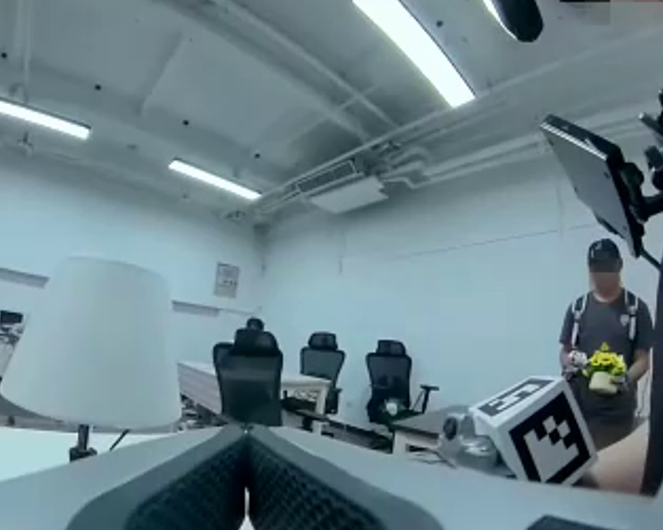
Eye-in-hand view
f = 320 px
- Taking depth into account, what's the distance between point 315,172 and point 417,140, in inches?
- 49.1 in
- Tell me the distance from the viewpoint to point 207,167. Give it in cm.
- 365.3 cm
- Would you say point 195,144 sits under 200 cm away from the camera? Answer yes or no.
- no
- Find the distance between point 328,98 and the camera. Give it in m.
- 3.161 m
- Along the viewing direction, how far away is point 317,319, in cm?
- 482.4 cm
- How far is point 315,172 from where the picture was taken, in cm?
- 394.0 cm
